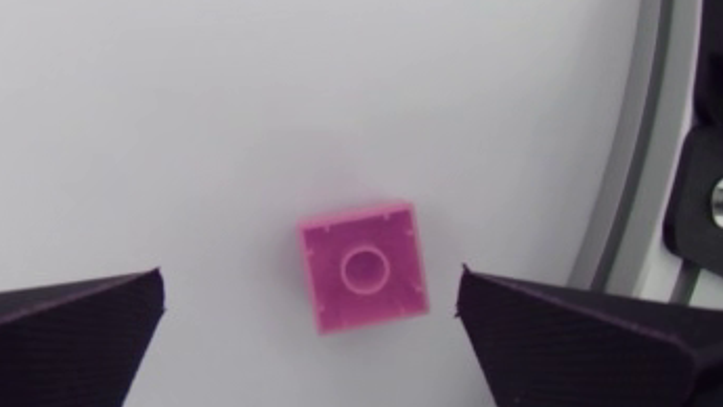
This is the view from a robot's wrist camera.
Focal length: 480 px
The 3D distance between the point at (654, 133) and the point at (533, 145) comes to 0.04 meters.
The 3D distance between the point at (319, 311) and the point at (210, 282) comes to 0.04 meters.
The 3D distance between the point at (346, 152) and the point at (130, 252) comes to 0.08 meters.
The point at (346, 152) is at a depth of 0.15 meters.
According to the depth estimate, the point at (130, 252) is 0.14 meters from the camera.
